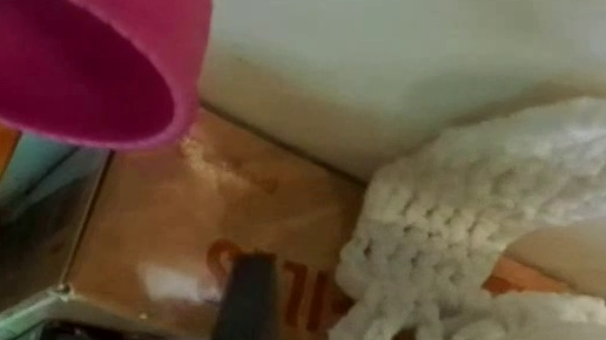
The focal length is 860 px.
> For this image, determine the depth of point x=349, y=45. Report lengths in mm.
170 millimeters
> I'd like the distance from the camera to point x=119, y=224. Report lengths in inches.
7.6 inches
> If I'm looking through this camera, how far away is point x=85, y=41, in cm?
15.4 centimeters
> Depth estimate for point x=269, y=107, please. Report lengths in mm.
205 millimeters
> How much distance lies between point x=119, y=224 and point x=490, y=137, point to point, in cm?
8.4 centimeters
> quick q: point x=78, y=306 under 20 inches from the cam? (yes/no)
yes
